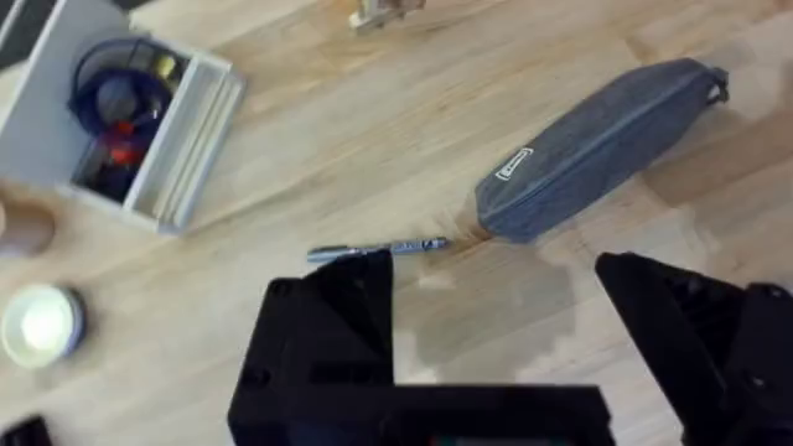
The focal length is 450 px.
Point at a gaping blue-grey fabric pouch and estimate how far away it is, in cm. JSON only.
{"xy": [604, 141], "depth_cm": 37.2}
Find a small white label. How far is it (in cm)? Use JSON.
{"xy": [504, 174], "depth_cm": 41.2}
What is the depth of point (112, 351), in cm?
47.8
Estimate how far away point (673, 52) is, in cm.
46.0
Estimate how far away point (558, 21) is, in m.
0.475
